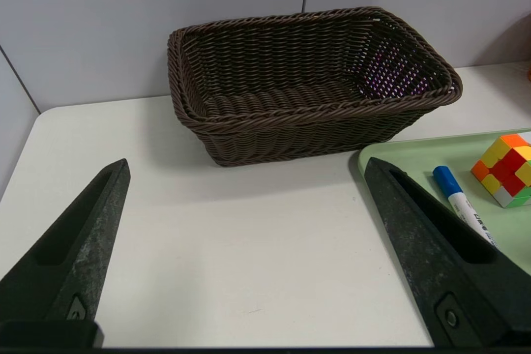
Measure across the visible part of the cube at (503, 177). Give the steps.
Physical size ≈ 7.5 cm
Opposite edges: (503, 135), (503, 207)
Size in pixels = 207 - 135 = 72 px
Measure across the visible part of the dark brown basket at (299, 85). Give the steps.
Physical size ≈ 29.5 cm
Opposite edges: (172, 99), (451, 67)
Size in pixels = √((451 - 172)² + (99 - 67)²) = 281 px
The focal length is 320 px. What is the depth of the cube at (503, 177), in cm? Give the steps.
Distance from the camera = focal length · physical size / size in pixels = 320 · 7.5 / 72 = 33.3 cm
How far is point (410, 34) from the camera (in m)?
0.376
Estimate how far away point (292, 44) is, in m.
0.434
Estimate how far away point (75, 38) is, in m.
0.416
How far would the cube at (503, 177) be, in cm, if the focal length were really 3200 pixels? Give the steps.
Distance from the camera = focal length · physical size / size in pixels = 3200 · 7.5 / 72 = 333.3 cm
